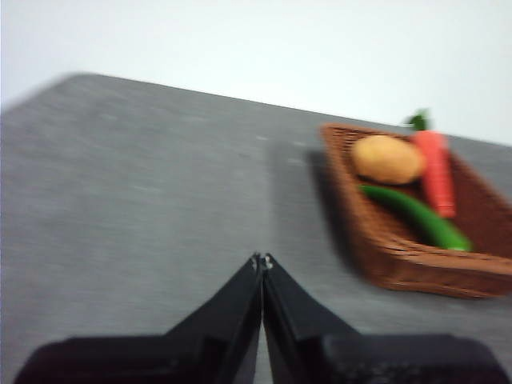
If a banner gradually covered the image from the bottom up, which of the yellow-orange fruit at (388, 158) or the pepper at (416, 217) would be hidden first?
the pepper
After turning this image 90 degrees to the right, is the yellow-orange fruit at (388, 158) in the top or bottom half?
bottom
If you covered the left half of this photo with your hand, would most of the pepper at (416, 217) still be visible?
yes
Ranking the objects by how close they appear to the image's bottom edge, closest first, does the yellow-orange fruit at (388, 158) rank above the pepper at (416, 217)?
no
